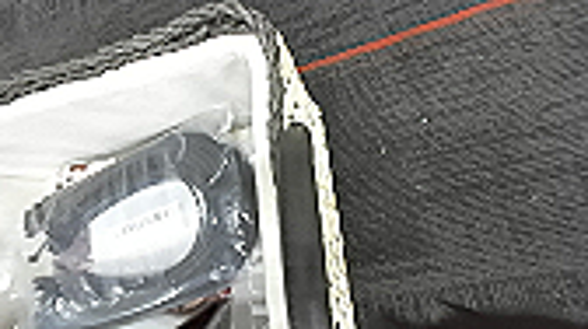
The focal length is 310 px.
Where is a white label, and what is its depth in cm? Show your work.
Location: (145, 232)
Opposite edges: (148, 190), (148, 274)
Size in pixels = 274 - 190 = 84 px
True size ≈ 7.6 cm
Distance = focal length * true size / size in pixels = 310 * 7.6 / 84 = 28.0 cm
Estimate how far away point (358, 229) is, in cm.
30.3
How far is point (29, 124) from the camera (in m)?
0.248
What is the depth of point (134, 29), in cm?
43.0
